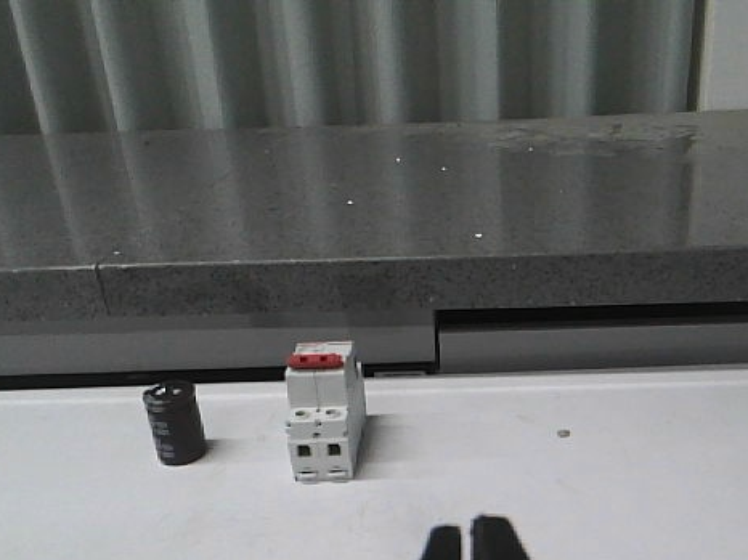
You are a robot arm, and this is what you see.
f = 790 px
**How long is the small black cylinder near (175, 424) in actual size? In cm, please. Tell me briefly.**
5.2 cm end to end.

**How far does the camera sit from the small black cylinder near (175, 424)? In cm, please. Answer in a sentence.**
The depth is 48.4 cm.

